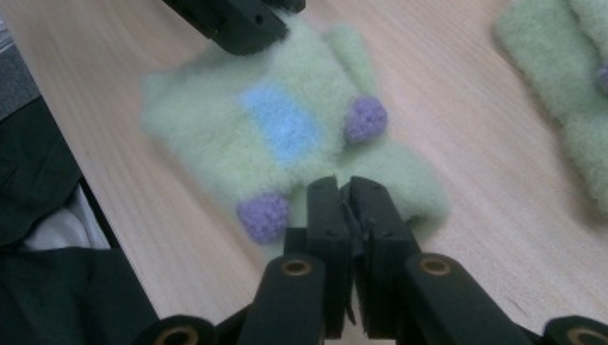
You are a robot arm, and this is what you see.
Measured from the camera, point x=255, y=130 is 0.115 m away.
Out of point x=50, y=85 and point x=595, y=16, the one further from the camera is point x=50, y=85.
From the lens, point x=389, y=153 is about 0.113 m away.
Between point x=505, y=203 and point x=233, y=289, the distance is 0.096 m.
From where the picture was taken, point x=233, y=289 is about 0.126 m away.
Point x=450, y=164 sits 0.130 m from the camera.
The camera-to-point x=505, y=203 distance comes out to 0.122 m.
